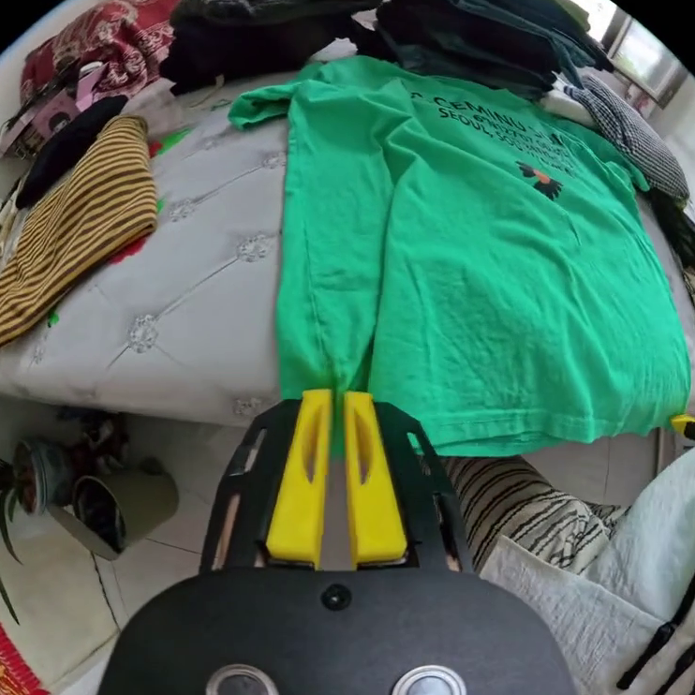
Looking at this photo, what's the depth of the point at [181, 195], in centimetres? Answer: 29 centimetres from the camera.
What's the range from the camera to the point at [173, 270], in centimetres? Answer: I'd say 25 centimetres.
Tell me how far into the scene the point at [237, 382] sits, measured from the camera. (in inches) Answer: Roughly 9 inches from the viewpoint.
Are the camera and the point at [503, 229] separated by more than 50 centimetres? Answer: no
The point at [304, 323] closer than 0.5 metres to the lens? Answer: yes
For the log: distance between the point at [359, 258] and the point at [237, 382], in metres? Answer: The distance is about 0.16 metres.
